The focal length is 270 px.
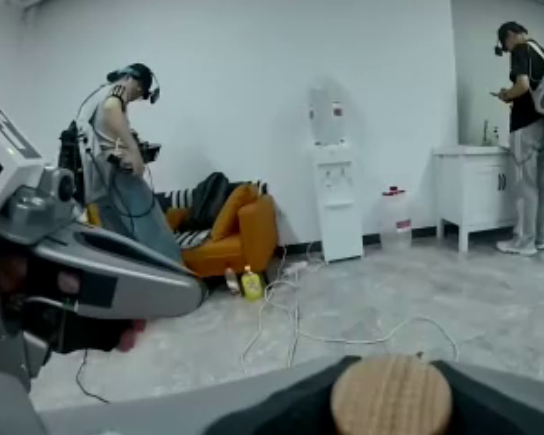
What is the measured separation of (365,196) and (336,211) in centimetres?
40.7

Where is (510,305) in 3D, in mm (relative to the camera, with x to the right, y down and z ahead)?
(1171, 484, 988)

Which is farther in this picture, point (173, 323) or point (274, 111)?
point (274, 111)

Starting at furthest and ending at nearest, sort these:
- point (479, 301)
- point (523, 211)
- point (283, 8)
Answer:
point (283, 8) → point (523, 211) → point (479, 301)

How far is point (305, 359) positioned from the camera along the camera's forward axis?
111.1cm

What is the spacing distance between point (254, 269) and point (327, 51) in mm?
1794

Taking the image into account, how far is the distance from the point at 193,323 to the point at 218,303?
228mm

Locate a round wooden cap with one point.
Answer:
[390,410]

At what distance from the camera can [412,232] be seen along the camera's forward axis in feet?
7.39

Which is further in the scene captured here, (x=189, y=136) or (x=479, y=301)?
(x=189, y=136)

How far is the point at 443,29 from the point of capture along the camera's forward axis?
1.82 m

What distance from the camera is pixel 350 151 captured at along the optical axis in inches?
76.35

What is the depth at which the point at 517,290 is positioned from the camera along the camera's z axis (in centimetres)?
107.4

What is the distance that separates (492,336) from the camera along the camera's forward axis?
855 mm

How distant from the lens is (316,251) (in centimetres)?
243.0

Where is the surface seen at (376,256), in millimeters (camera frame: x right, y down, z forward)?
(812, 320, 2061)

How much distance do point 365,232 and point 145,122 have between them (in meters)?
2.15

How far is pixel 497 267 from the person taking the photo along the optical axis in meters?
1.38
